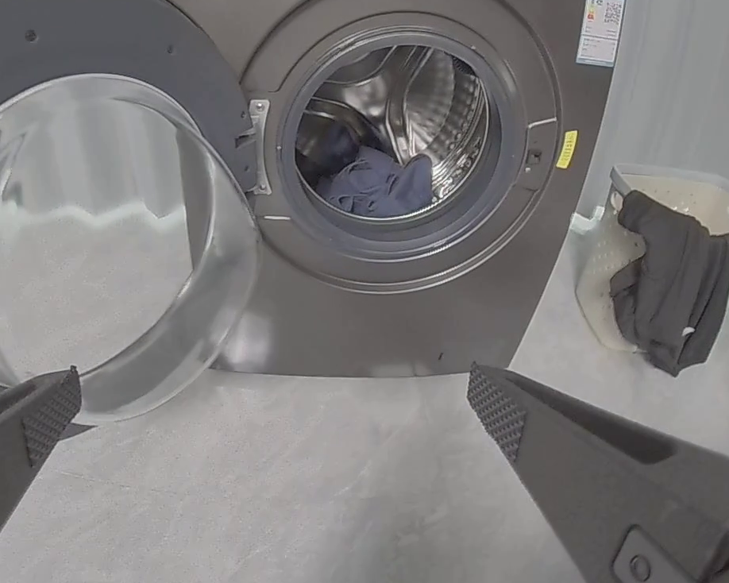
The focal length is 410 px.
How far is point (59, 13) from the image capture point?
7.26 inches

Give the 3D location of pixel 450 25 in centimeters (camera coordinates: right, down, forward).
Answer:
(11.8, -30.6, 43.2)

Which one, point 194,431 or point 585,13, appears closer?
point 585,13

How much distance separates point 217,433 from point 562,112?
2.405 feet

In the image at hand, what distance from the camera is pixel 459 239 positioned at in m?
0.637

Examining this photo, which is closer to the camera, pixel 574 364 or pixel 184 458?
pixel 184 458

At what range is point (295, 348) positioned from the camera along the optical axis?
0.747 metres

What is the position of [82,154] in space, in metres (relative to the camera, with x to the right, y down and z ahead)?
(-0.220, -0.098, 0.262)

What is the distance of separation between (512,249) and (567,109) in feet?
0.751

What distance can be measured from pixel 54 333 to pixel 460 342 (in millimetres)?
652

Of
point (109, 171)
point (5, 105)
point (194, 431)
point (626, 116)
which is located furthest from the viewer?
point (626, 116)

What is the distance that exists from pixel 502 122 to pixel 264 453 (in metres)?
0.624

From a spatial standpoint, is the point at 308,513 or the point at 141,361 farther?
the point at 308,513

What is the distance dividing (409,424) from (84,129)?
703 millimetres

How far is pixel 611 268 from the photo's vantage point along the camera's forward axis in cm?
90.0

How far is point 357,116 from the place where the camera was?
2.541ft

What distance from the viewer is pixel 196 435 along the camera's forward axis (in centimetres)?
68.7

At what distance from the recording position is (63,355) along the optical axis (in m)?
0.330

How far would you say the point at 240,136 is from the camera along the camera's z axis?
43.7cm

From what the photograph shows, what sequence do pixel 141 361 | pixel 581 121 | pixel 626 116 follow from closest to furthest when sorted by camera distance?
pixel 141 361 < pixel 581 121 < pixel 626 116

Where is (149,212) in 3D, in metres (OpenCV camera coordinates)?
(-0.203, -0.068, 0.355)

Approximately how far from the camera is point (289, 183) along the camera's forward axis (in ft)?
1.760

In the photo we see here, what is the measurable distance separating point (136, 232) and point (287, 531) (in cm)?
49.8
